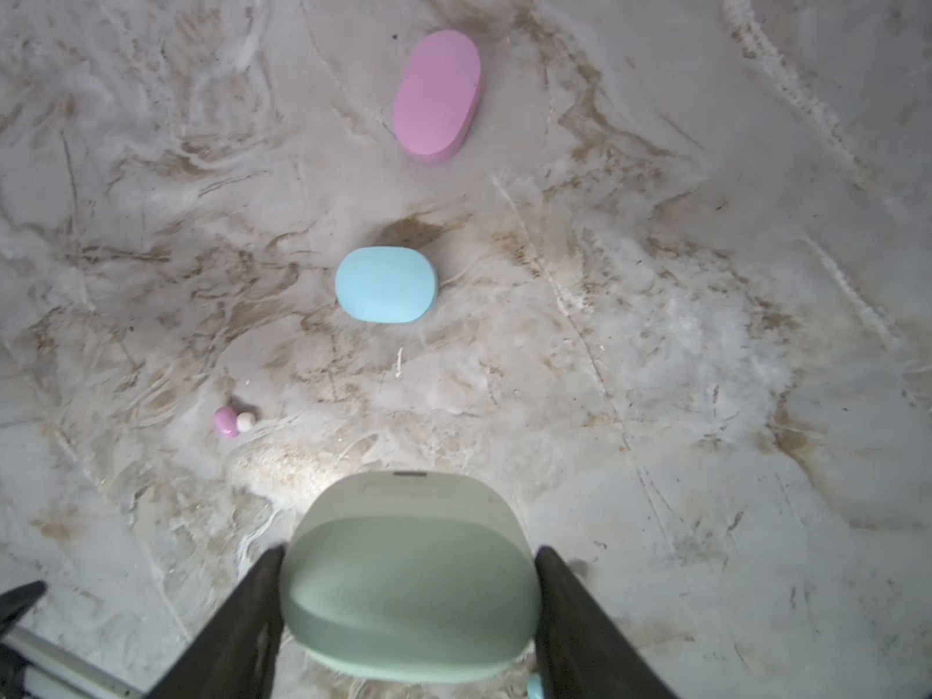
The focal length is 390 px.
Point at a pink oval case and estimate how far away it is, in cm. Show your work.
Position in the image: (439, 88)
Edge pixels: (401, 83), (476, 108)
Size in pixels = √((476 - 401)² + (108 - 83)²) = 79 px
True size ≈ 4.3 cm
Distance = focal length × true size / size in pixels = 390 × 4.3 / 79 = 21.2 cm
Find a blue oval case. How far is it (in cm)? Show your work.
Position in the image: (385, 278)
Edge pixels: (335, 284), (436, 284)
Size in pixels = 436 - 335 = 101 px
True size ≈ 5.9 cm
Distance = focal length × true size / size in pixels = 390 × 5.9 / 101 = 22.8 cm
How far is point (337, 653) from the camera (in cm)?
8.5
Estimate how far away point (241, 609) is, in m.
0.07
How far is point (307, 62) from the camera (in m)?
0.24
